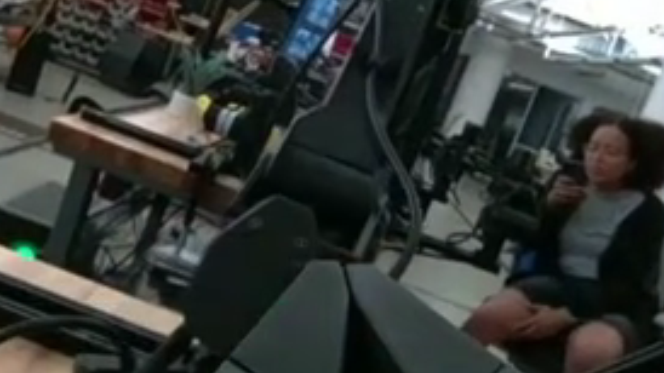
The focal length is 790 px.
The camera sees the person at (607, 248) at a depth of 267.2cm.
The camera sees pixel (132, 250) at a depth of 261.8cm.
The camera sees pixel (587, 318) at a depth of 258.9cm.
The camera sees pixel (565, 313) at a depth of 258.9cm.
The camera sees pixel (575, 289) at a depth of 266.1cm.
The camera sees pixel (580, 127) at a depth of 295.1cm.
